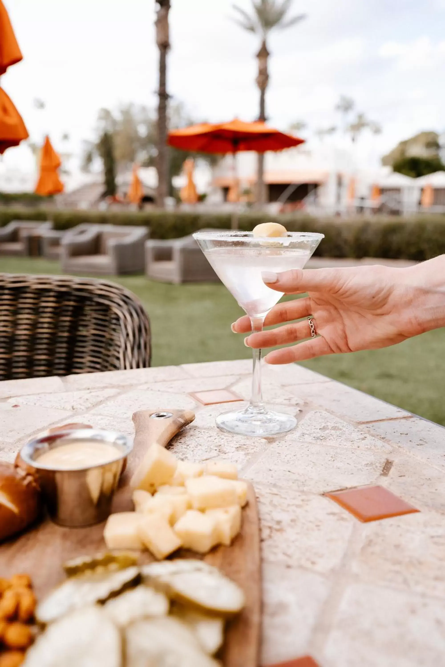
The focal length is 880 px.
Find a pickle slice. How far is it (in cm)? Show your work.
Pixel: (85, 592)
Edges: (35, 612), (138, 571)
Apparent size = √((138 - 35)² + (612 - 571)²) = 111 px
True size ≈ 5.5 cm
Depth = focal length × true size / apparent size = 880 × 5.5 / 111 = 43.6 cm
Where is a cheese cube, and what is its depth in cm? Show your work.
Pixel: (211, 492)
Edges: (187, 489), (237, 494)
Apparent size = √((237 - 187)² + (494 - 489)²) = 50 px
True size ≈ 2.9 cm
Depth = focal length × true size / apparent size = 880 × 2.9 / 50 = 51.0 cm
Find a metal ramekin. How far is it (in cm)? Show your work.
Pixel: (77, 483)
Edges: (76, 527), (79, 429)
Apparent size = √((79 - 76)² + (527 - 429)²) = 98 px
True size ≈ 5.7 cm
Depth = focal length × true size / apparent size = 880 × 5.7 / 98 = 51.2 cm
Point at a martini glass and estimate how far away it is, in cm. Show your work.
Pixel: (257, 305)
Edges: (251, 233), (255, 435)
Apparent size = √((255 - 251)² + (435 - 233)²) = 202 px
True size ≈ 16.1 cm
Depth = focal length × true size / apparent size = 880 × 16.1 / 202 = 70.1 cm
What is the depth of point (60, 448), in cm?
53.9
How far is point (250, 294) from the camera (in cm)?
72.1
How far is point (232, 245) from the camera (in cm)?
67.3
